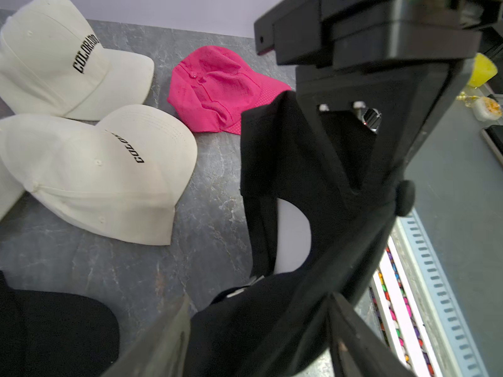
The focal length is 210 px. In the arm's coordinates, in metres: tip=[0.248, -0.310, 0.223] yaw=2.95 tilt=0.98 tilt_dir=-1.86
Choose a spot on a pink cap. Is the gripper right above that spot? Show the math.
Pink cap: at (217, 88)
Going straight down, the gripper lands at: (232, 308)
Offset right in the image ≈ -0.045 m
Offset up in the image ≈ 0.344 m
Image right, in the arm's axes = (cos(yaw), sin(yaw)) = (cos(2.95), sin(2.95)) = (-0.982, 0.190)
Image up, in the arm's axes = (-sin(yaw), cos(yaw)) = (-0.190, -0.982)
Move = offset right * image right + offset up * image up = -0.045 * (-0.982, 0.190) + 0.344 * (-0.190, -0.982) = (-0.021, -0.346) m
New position = tip + move = (0.248, -0.310) + (-0.021, -0.346) = (0.227, -0.656) m
Distance to move = sqrt((-0.021)^2 + (-0.346)^2) = 0.347 m
Lined up (within 0.02 m)? 0.347 >= 0.02, so no
